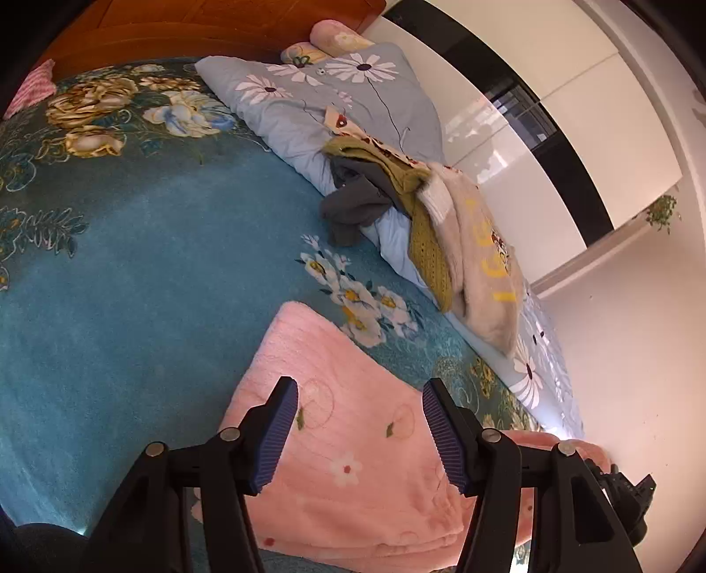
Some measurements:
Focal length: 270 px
So which is further, point column 466, row 355 or point column 152, row 454?
Answer: Point column 466, row 355
what depth is point column 136, row 412 at
Answer: 15.3 cm
How do point column 214, row 361 and point column 517, row 191 compare, which is closer to the camera?
Answer: Point column 214, row 361
Please report the distance between the lens and point column 262, row 127.
Answer: 39.6 cm
Estimate the distance that separates point column 351, row 256 and point column 136, row 412.
Answer: 36.6 cm
